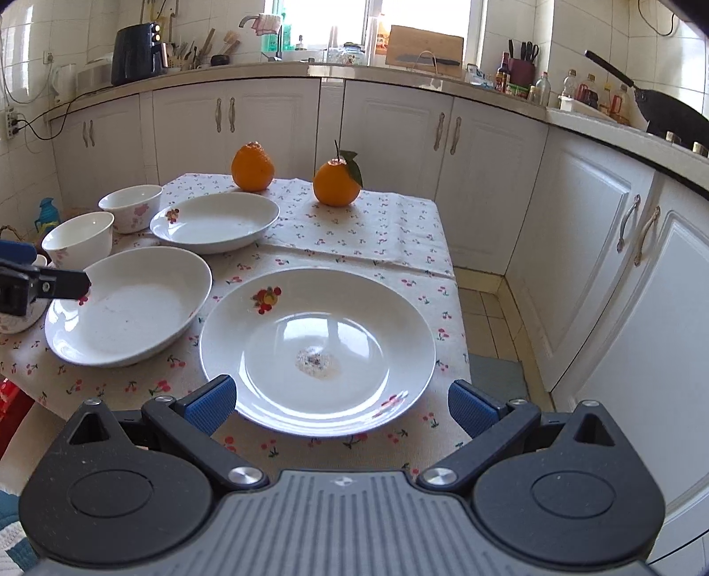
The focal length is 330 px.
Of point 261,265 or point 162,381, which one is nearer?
point 162,381

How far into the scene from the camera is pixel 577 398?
66.9 cm

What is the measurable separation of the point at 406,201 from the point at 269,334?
0.436 meters

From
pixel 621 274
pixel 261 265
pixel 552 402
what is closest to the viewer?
pixel 261 265

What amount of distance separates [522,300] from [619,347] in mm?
585

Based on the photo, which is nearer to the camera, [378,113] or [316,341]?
[316,341]

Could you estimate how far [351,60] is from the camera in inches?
46.87

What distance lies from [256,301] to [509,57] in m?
1.607

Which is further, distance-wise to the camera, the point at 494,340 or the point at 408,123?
the point at 494,340

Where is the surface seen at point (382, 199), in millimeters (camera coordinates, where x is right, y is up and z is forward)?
(72, 199, 602)

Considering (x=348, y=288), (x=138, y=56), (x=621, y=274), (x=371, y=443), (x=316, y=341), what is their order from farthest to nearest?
1. (x=138, y=56)
2. (x=621, y=274)
3. (x=348, y=288)
4. (x=316, y=341)
5. (x=371, y=443)

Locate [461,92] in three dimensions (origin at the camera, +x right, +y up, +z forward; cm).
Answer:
(39.0, 70.2, 88.1)

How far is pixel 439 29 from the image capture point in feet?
3.758

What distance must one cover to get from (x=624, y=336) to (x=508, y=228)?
2.474 feet

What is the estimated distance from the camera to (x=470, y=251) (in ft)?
4.184

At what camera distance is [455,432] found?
22.2 centimetres

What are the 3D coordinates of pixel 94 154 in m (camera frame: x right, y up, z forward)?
(-1.282, 0.770, 1.199)

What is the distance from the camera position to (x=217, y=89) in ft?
3.303

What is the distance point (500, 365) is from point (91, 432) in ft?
3.784

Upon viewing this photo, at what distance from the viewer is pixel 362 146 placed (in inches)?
43.15

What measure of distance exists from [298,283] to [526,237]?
1.124 metres

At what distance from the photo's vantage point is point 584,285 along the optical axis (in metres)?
0.700

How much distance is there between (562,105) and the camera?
0.887m
